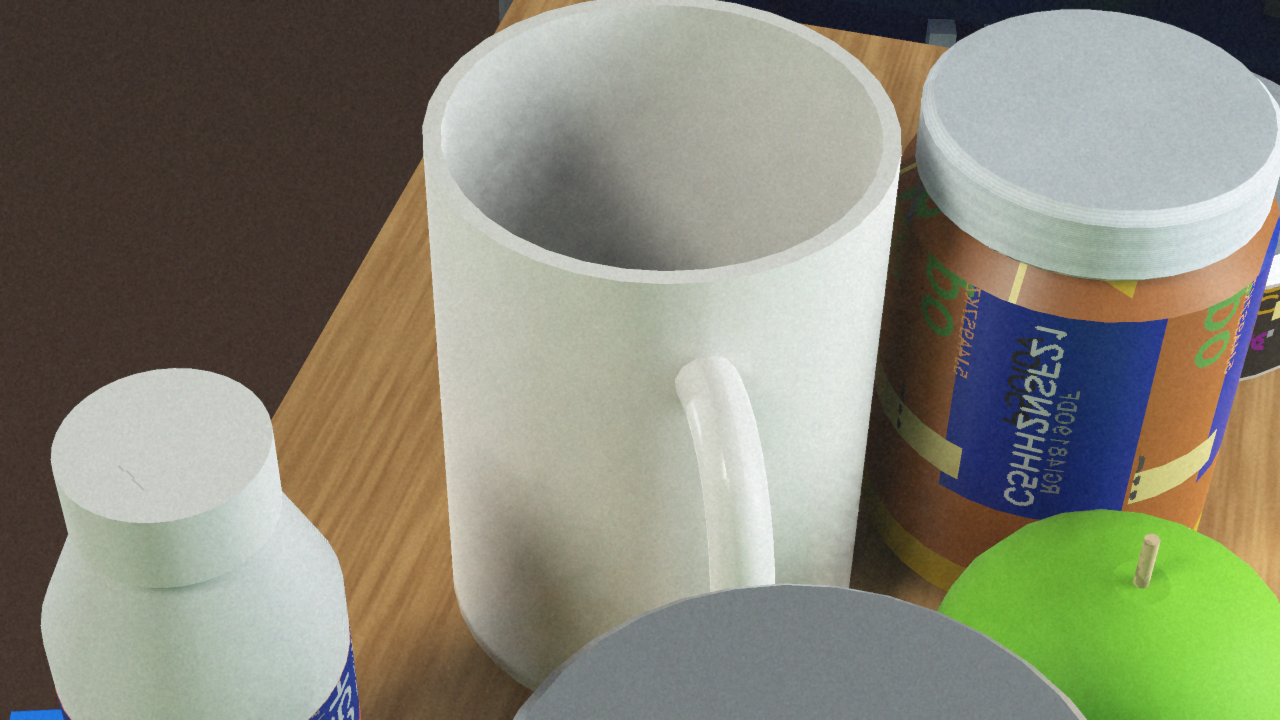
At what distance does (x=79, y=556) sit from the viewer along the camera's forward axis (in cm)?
29.6

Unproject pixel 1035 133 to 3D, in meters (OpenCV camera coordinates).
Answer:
(0.066, -0.038, 0.356)

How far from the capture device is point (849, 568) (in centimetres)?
40.5

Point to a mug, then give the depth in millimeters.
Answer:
[652, 352], 328 millimeters

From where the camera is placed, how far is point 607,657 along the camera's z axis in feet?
0.82

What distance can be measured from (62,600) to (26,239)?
211.1 centimetres

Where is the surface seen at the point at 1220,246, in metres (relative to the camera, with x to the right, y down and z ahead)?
(0.096, -0.019, 0.350)

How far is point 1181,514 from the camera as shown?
15.60 inches

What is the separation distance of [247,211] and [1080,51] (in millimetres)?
2056

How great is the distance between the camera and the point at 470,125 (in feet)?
1.20

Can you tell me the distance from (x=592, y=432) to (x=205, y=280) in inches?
78.31

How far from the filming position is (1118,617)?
1.095ft

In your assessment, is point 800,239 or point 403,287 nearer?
point 800,239

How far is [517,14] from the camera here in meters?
0.56

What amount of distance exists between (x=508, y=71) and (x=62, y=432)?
0.11 meters

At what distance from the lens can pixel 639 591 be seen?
14.42 inches

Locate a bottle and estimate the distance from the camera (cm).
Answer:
(189, 564), 28.7 cm

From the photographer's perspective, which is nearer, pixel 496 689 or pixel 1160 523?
pixel 1160 523

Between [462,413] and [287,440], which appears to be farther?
[287,440]
